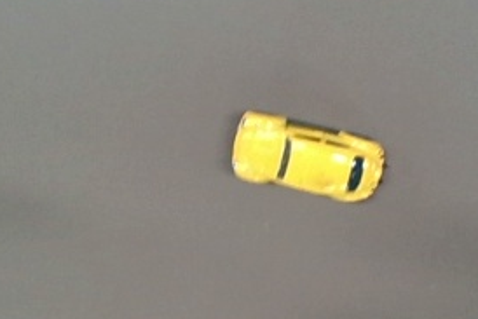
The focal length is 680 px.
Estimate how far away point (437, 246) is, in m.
0.500
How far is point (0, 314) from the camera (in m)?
0.542
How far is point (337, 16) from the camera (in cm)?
46.6
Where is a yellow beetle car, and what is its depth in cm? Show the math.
Position in the image: (307, 157)
Endpoints: (234, 142), (382, 173)
Apparent size = √((382 − 234)² + (173 − 142)²) = 151 px
Physical size ≈ 10.5 cm
Distance from the camera = focal length × physical size ÷ apparent size = 680 × 10.5 ÷ 151 = 47.3 cm
